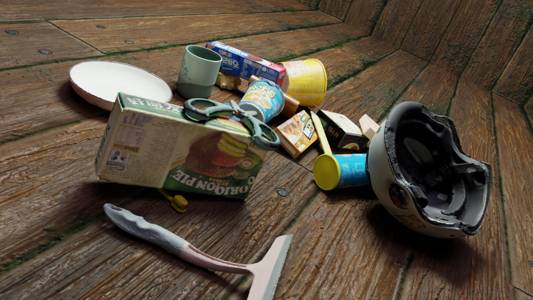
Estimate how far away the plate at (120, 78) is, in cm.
85.7
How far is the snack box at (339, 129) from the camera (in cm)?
107.4
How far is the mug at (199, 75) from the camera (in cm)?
99.2
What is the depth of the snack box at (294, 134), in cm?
97.7
